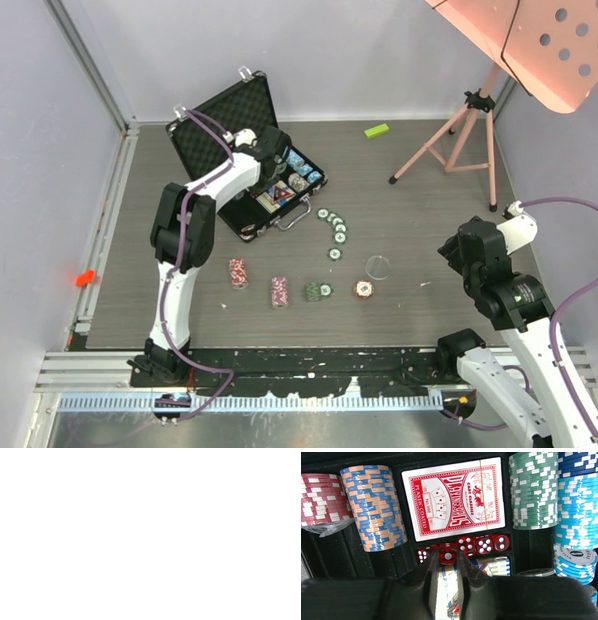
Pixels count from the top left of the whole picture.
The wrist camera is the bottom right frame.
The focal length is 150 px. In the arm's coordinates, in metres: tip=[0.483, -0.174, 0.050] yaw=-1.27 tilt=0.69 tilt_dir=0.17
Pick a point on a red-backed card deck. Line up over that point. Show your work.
Red-backed card deck: pixel (453, 497)
Going straight down, the gripper lands at: (446, 554)
Gap right in the image ≈ 0.006 m
Gap up in the image ≈ 0.055 m
Image right, in the arm's axes = (cos(yaw), sin(yaw)) = (cos(-1.27), sin(-1.27)) = (0.296, -0.955)
Image up, in the arm's axes = (-sin(yaw), cos(yaw)) = (0.955, 0.296)
Move = gap right × image right + gap up × image up = 0.006 × (0.296, -0.955) + 0.055 × (0.955, 0.296) = (0.054, 0.011) m
Target = tip + move = (0.483, -0.174) + (0.054, 0.011) = (0.537, -0.163) m
Distance to move = √(0.054² + 0.011²) = 0.055 m
Already lined up (within 0.02 m)? 0.055 ≥ 0.02, so no
